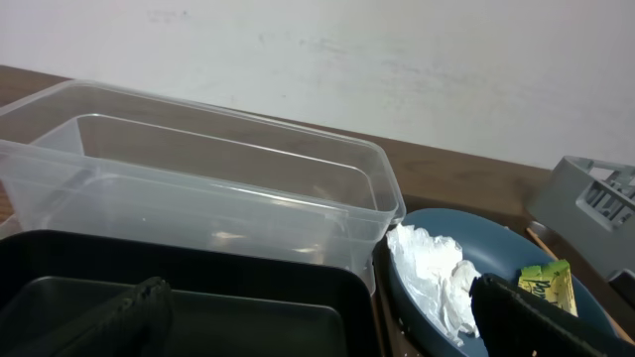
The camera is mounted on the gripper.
* **Euclidean the surface at (572,229)–the surface at (86,261) (mm):** 575
* **camera depth of the surface at (348,146) (mm):** 344
* **the surface at (419,275) depth from viewpoint (mm):** 301
* **farther from lens, the surface at (481,33) or the surface at (86,261):** surface at (481,33)
* **Euclidean distance the surface at (419,275) to the surface at (378,42) (mm):** 404
* **the surface at (293,47) range from camera (mm):** 539
